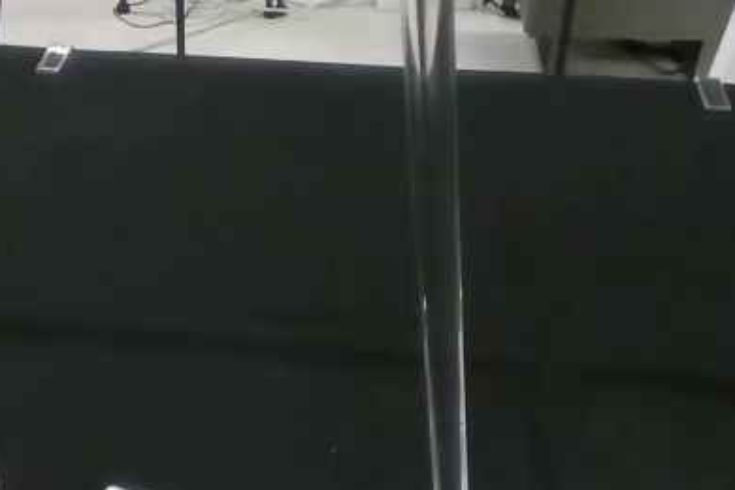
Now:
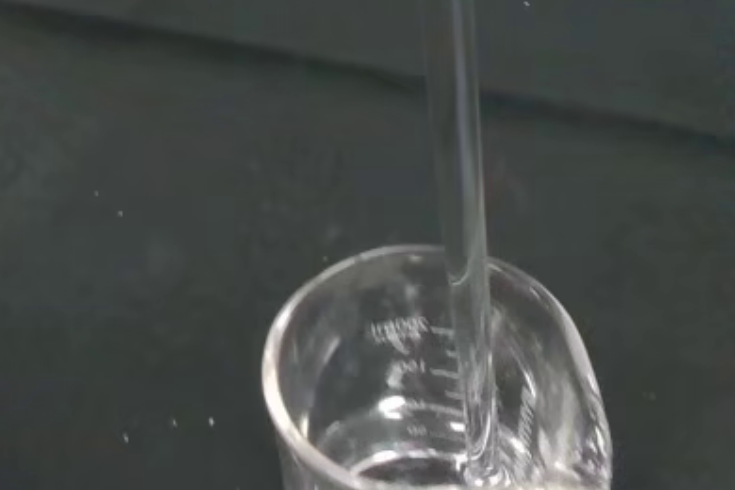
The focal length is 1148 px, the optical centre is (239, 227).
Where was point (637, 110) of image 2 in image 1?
[90, 320]
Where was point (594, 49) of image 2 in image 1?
[64, 283]
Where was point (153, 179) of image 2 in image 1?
out of view
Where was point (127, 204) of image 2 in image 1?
out of view
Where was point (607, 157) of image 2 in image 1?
[70, 353]
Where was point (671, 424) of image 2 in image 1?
out of view
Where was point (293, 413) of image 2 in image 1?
out of view
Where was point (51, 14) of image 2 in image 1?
out of view
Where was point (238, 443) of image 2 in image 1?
out of view
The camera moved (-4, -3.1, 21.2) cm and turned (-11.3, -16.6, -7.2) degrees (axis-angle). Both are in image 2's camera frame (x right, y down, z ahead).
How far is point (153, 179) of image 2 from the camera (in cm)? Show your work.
Match in image 1: out of view, so can't triangulate
Depth by eye: about 42.9 cm
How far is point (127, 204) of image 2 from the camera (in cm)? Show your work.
Match in image 1: out of view, so can't triangulate
Depth by eye: about 42.1 cm
